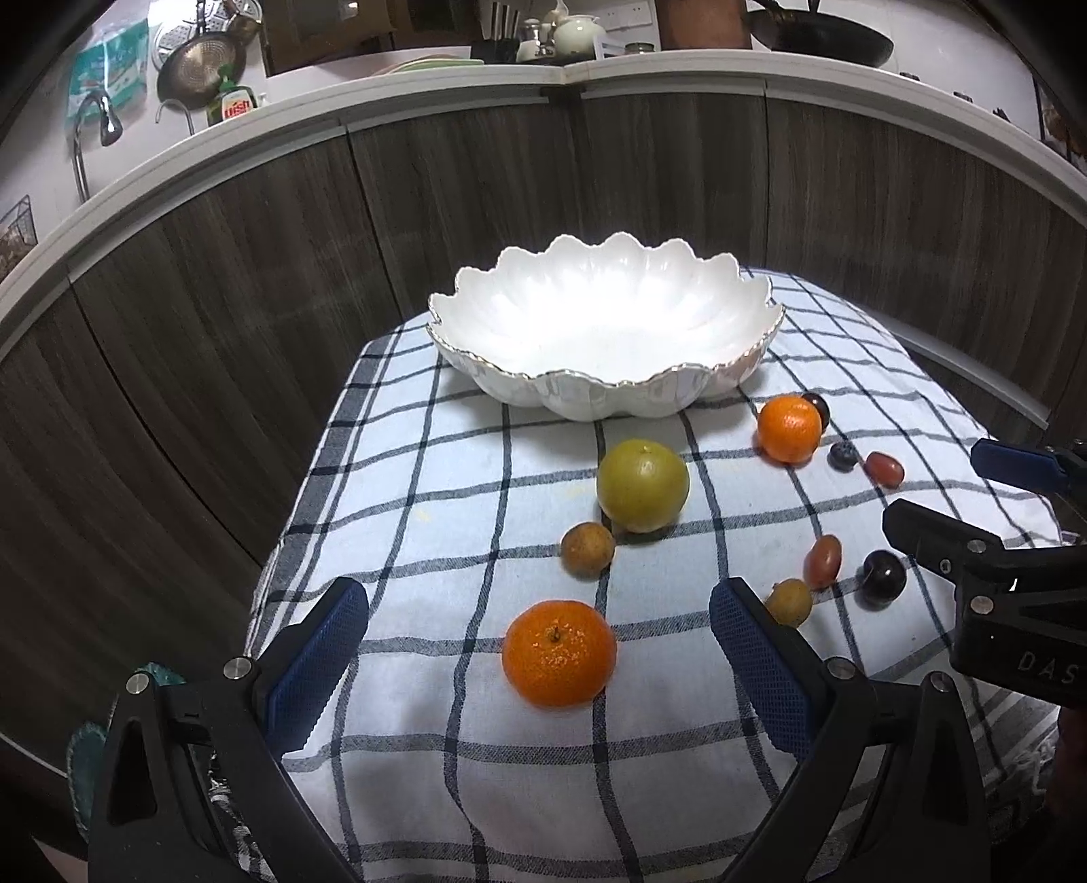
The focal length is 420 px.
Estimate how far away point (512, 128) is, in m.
0.54
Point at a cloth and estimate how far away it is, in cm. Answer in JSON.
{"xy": [420, 517], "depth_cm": 24.3}
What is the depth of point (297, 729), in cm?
6.0
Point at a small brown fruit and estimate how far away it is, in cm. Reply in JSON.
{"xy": [588, 549], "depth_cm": 18.9}
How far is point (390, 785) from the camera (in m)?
0.13
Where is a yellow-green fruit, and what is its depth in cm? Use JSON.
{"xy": [643, 485], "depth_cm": 19.0}
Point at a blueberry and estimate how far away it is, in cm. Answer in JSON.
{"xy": [843, 456], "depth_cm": 21.3}
